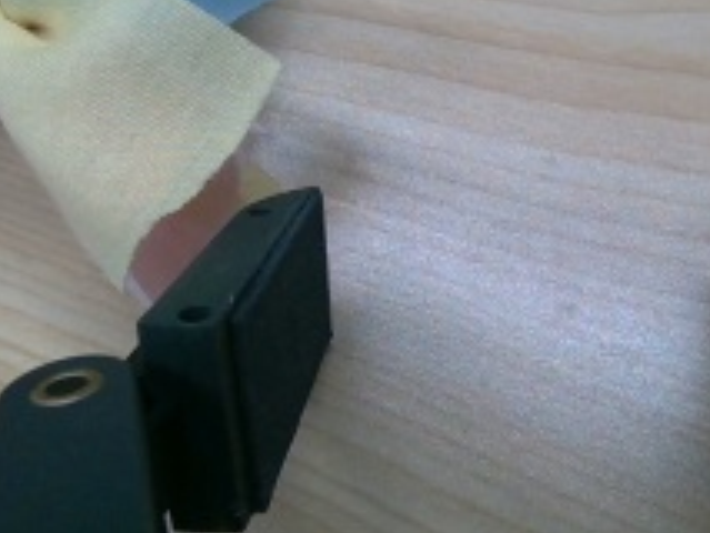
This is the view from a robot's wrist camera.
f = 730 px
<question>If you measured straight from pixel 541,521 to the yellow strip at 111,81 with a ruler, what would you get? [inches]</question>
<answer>2.9 inches</answer>
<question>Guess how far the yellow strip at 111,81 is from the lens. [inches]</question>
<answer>3.4 inches</answer>
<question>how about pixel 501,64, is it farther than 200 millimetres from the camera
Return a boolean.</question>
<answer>false</answer>
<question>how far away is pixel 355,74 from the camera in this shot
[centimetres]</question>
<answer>12.8 centimetres</answer>
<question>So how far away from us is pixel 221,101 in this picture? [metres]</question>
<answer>0.087 metres</answer>
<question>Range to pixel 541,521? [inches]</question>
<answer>3.7 inches</answer>
